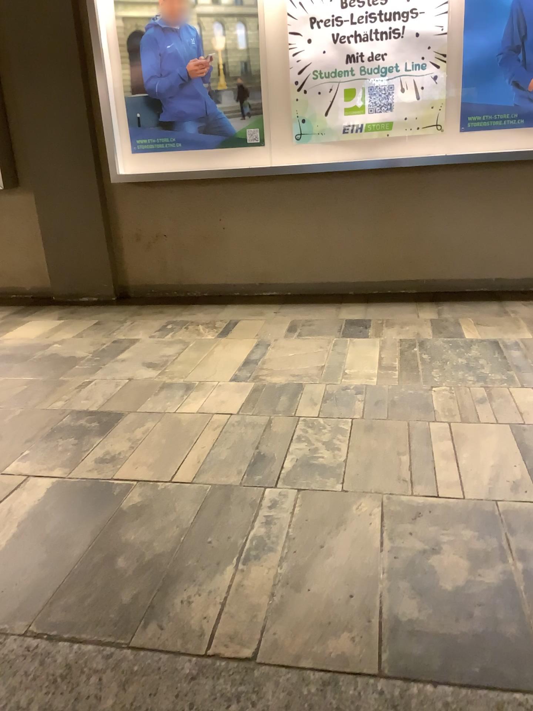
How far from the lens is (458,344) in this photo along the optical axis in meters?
2.67

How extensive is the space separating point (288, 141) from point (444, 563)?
2.74 metres

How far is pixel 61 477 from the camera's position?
1753 mm

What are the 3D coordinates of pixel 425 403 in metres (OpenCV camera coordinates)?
(0.57, 0.20, 2.10)

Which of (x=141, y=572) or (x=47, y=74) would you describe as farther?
(x=47, y=74)

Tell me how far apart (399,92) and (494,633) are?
114 inches

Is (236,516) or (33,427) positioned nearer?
(236,516)

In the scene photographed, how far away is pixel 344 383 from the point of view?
2.31 metres

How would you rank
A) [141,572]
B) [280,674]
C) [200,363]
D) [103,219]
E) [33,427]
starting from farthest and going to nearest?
[103,219], [200,363], [33,427], [141,572], [280,674]

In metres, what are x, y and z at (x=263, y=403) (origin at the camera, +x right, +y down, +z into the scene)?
(-0.01, 0.20, 2.18)

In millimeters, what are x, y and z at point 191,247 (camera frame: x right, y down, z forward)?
(-476, -648, 3818)

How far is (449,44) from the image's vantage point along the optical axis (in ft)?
10.2

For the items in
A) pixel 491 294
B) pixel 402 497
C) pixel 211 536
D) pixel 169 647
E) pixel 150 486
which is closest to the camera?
pixel 169 647

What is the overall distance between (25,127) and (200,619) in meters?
3.46

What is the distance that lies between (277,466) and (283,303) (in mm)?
2049

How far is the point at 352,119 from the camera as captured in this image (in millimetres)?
3334

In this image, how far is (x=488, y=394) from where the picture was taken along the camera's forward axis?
2.13m

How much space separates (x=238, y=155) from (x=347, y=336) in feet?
4.48

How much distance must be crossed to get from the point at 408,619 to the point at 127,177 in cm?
321

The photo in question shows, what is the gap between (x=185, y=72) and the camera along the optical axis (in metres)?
3.41

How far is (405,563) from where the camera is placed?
51.0 inches

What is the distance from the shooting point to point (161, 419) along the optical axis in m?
2.09

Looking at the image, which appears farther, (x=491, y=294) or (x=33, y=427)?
(x=491, y=294)
